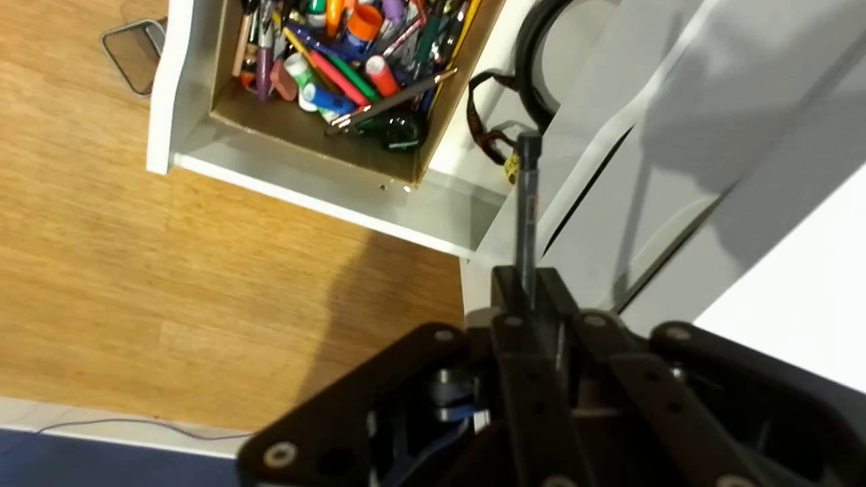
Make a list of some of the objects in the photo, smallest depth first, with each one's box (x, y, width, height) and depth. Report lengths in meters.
- pink pencil: [309, 50, 62, 56]; 0.453 m
- blue marker: [285, 23, 82, 39]; 0.455 m
- blue marker: [302, 83, 55, 32]; 0.460 m
- black round cable: [516, 0, 58, 133]; 0.480 m
- cardboard box: [211, 0, 293, 187]; 0.488 m
- brown ribbon: [467, 70, 50, 96]; 0.544 m
- white drawer: [147, 0, 386, 258]; 0.580 m

